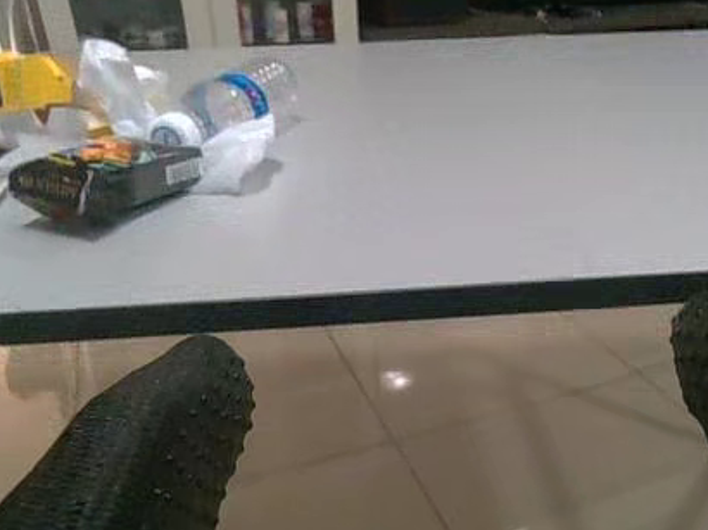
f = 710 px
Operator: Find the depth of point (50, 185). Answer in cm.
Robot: ~36.1 centimetres
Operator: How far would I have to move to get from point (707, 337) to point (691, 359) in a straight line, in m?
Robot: ~0.005 metres
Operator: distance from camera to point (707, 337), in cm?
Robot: ~9.4 centimetres
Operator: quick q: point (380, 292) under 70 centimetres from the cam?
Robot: Yes
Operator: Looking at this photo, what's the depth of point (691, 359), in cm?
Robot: ~9.8 centimetres
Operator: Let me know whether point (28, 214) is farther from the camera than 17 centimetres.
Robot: Yes
